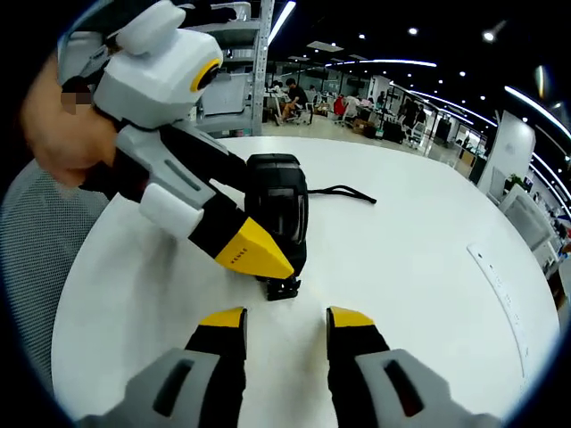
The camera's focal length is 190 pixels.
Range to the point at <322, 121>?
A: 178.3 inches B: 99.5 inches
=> A
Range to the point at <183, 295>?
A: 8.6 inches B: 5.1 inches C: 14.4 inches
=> B
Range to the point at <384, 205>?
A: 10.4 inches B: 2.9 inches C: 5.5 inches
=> A
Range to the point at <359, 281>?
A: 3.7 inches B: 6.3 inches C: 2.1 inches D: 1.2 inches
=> B
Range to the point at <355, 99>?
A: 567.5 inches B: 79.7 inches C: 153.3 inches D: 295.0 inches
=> C
